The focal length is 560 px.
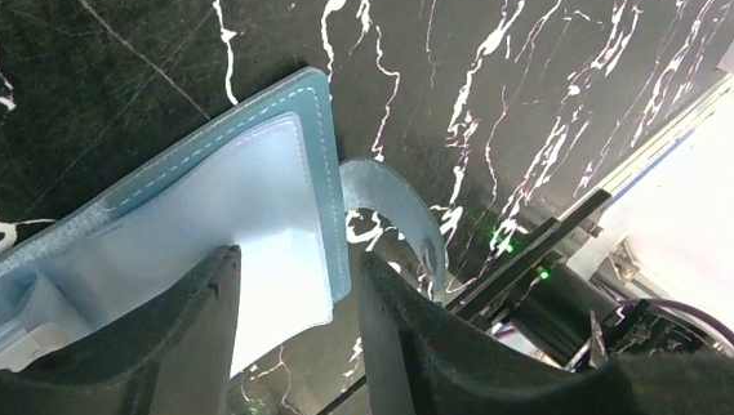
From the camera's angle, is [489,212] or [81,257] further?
[489,212]

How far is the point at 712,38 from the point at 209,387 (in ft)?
1.41

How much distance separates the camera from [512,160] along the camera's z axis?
0.901ft

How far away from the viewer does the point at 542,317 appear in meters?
0.42

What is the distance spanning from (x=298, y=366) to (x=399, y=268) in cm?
6.2

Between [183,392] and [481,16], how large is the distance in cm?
14.0

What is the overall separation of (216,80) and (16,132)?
4.0cm

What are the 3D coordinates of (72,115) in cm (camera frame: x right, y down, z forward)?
(-5.3, -1.7, 9.4)

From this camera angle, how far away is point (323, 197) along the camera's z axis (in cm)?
15.8

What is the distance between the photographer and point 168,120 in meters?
0.11

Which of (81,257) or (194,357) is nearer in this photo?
(194,357)

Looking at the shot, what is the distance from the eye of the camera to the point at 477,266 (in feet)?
1.13

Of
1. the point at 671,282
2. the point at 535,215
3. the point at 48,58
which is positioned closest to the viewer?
the point at 48,58

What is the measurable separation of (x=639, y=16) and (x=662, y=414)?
11.14 inches

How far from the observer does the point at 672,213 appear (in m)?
0.68

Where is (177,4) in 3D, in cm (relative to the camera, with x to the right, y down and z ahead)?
(-3.4, -3.7, 9.6)

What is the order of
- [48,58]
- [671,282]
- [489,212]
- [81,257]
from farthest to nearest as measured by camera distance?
[671,282] > [489,212] > [81,257] > [48,58]

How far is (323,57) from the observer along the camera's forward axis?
0.434 ft

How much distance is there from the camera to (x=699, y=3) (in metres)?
0.33

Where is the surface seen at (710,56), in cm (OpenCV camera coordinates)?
(25.3, -11.3, 43.8)

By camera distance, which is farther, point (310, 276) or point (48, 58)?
point (310, 276)

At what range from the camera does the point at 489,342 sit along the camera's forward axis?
8.9cm

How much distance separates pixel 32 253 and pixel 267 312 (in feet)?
0.29
